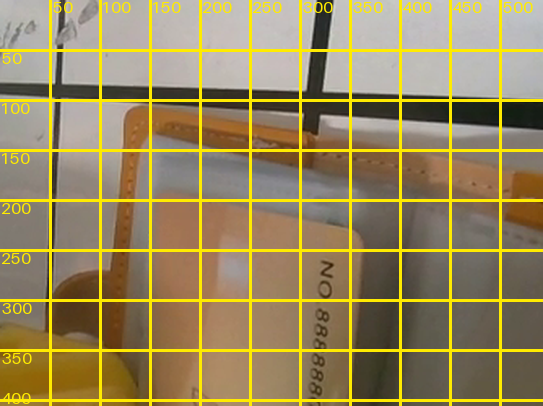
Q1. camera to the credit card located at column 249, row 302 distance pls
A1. 10.3 cm

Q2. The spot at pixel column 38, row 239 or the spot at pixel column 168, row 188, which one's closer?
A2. The spot at pixel column 168, row 188

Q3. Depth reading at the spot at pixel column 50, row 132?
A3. 19.1 cm

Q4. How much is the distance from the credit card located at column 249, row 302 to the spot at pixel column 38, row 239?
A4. 11.8 cm

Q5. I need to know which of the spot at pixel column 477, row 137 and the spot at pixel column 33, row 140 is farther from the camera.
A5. The spot at pixel column 33, row 140

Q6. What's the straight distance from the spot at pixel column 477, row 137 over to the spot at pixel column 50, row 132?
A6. 13.6 cm

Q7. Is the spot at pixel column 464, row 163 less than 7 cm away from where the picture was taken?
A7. No

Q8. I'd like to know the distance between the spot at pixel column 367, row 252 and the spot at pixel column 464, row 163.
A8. 1.9 cm

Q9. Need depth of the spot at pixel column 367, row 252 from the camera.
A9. 8.9 cm

